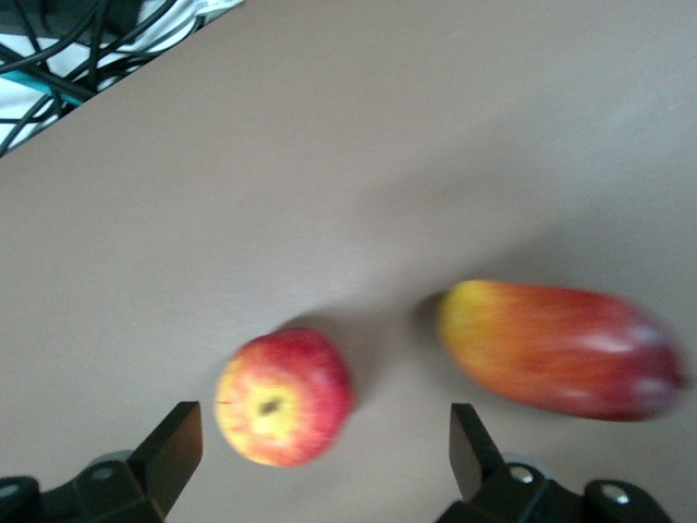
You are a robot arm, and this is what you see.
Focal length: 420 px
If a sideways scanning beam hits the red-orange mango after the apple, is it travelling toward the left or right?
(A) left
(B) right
B
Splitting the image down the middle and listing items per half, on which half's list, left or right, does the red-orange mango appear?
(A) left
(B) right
B
